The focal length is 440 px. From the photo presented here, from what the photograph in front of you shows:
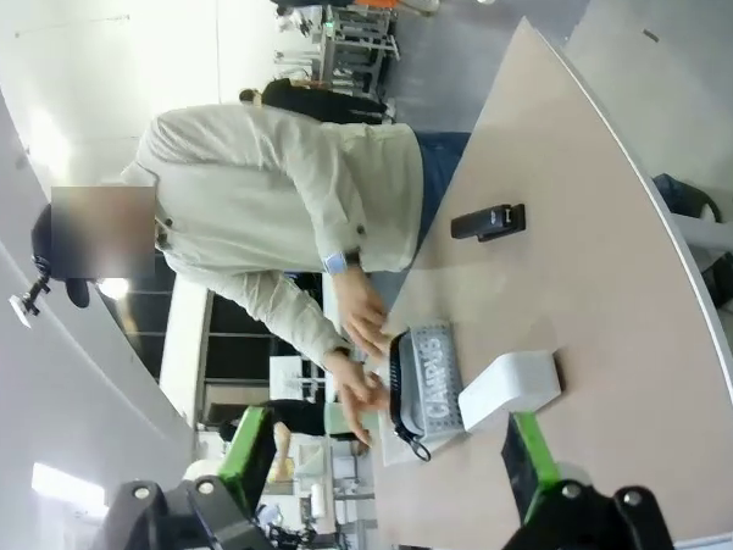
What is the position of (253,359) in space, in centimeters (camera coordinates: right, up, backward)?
(-136.4, -101.1, -517.5)

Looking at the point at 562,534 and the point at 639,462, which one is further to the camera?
the point at 639,462

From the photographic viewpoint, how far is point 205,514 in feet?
0.273

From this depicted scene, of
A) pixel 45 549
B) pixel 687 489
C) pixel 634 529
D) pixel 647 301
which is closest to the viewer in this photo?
pixel 634 529

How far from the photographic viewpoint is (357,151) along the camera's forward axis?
0.865m

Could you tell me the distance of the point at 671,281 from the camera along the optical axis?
1.000 ft

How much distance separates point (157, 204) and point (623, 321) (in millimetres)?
852

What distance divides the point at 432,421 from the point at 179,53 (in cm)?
425.9

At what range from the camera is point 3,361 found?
6.575ft

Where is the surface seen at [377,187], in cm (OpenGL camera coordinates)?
(2.3, 17.8, -88.9)

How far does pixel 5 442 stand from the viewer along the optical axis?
6.133ft

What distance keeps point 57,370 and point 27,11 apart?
3.422m

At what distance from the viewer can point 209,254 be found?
935 mm

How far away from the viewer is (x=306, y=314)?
103.6 cm

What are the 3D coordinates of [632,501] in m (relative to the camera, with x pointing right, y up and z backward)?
(0.063, -0.053, -0.082)

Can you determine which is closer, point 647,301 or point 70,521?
point 647,301

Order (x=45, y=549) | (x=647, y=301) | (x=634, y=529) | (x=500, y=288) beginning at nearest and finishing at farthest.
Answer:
(x=634, y=529) < (x=647, y=301) < (x=500, y=288) < (x=45, y=549)

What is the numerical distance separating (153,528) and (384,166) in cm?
85.3

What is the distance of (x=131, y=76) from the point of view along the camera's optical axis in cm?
372.4

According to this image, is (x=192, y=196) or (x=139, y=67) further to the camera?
(x=139, y=67)

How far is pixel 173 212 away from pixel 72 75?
4.176 m

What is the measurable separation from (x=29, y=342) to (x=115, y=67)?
9.318ft

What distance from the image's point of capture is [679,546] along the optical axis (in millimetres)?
251
